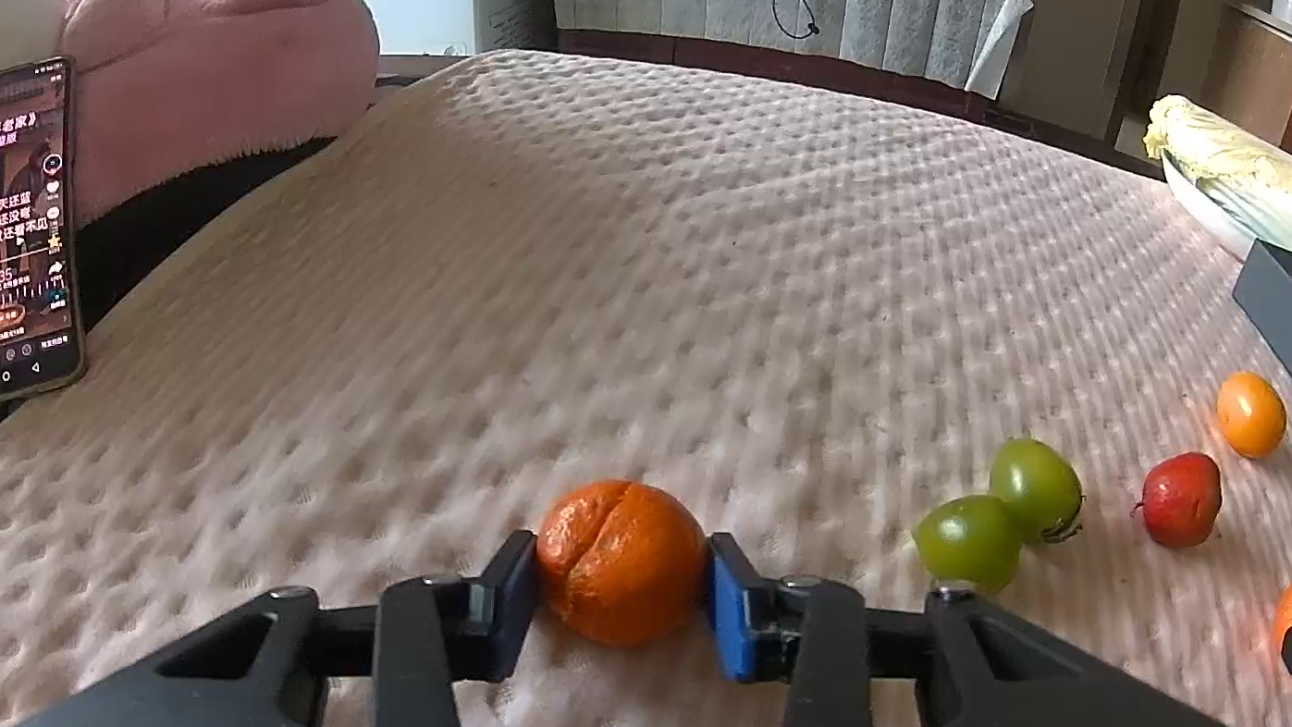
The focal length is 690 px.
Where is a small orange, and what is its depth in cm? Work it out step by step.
Pixel: (621, 552)
Edges: (607, 480), (640, 643)
Apparent size = sqrt((640 - 607)^2 + (643 - 480)^2) = 166 px
Physical size: about 3.8 cm
Depth = focal length * physical size / apparent size = 690 * 3.8 / 166 = 15.8 cm
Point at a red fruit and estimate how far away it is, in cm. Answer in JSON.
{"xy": [1181, 490], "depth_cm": 16.3}
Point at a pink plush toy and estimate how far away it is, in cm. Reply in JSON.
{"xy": [231, 47], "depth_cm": 27.1}
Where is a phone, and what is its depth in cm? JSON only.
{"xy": [35, 339], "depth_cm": 20.7}
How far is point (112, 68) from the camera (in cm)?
24.0
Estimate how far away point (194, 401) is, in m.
0.210
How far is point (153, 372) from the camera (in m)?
0.221
